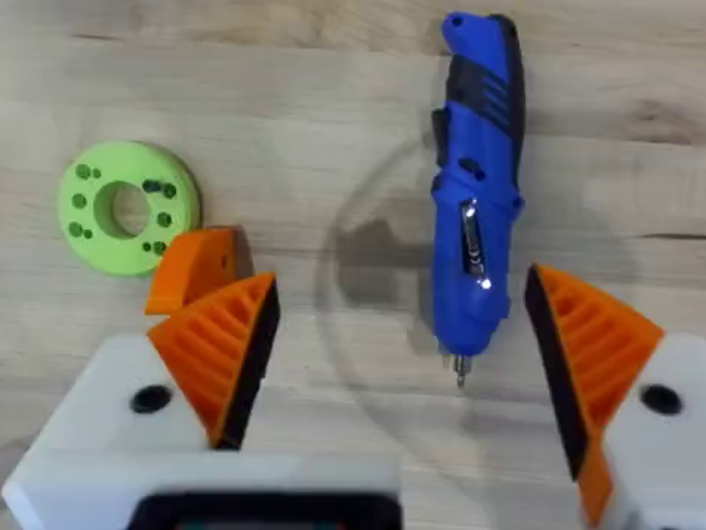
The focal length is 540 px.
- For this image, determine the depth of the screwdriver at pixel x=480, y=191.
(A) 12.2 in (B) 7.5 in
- (A)
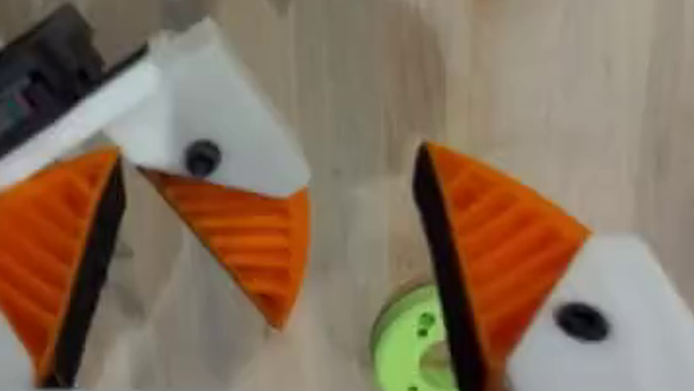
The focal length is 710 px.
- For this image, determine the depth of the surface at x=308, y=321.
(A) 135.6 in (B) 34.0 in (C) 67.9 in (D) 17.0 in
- (D)
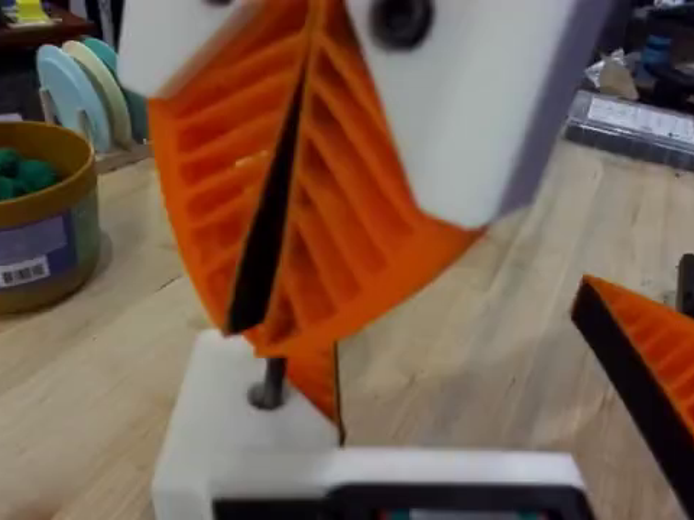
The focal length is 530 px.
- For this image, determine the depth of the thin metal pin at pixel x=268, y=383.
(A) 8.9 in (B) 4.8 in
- (B)
